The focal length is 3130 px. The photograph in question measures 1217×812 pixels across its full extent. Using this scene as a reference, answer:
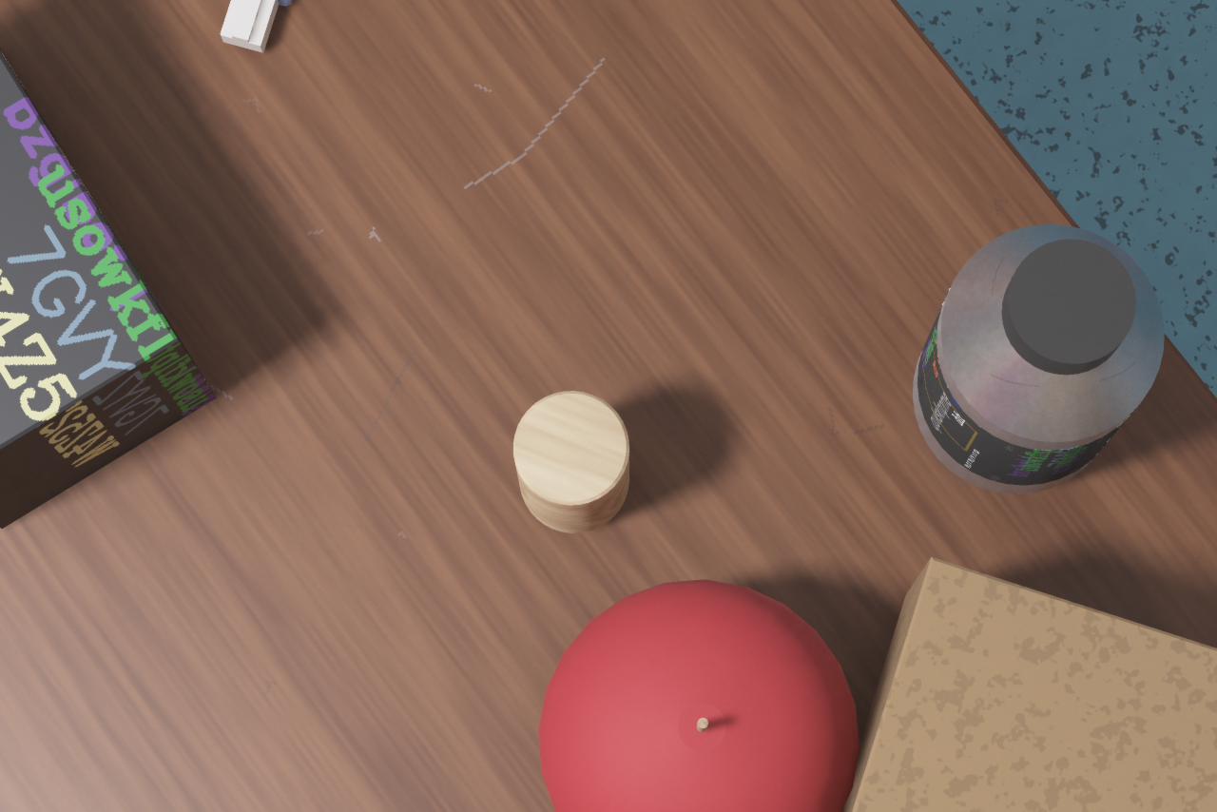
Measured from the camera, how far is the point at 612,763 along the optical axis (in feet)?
2.482

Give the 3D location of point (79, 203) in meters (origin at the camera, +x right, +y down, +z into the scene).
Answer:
(-0.131, -0.050, 0.778)

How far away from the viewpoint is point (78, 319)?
0.772 meters

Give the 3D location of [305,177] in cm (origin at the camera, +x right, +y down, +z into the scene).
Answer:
(-8.3, -6.2, 85.6)

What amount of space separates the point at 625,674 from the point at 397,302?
0.467 feet

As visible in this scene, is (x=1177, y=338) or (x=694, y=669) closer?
(x=694, y=669)

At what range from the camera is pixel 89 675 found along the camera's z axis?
32.68 inches

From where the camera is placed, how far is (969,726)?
75.4 cm

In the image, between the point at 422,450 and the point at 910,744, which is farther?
the point at 422,450

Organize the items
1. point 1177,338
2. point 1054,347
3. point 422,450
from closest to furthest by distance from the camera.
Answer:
point 1054,347, point 422,450, point 1177,338

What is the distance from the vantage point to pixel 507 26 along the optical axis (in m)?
0.864

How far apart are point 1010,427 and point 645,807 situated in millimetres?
128

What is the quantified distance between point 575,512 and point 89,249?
5.48 inches

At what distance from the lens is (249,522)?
2.748ft

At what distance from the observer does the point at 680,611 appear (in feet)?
2.522

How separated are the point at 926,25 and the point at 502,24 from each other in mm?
886

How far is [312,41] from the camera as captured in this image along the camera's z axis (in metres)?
0.863
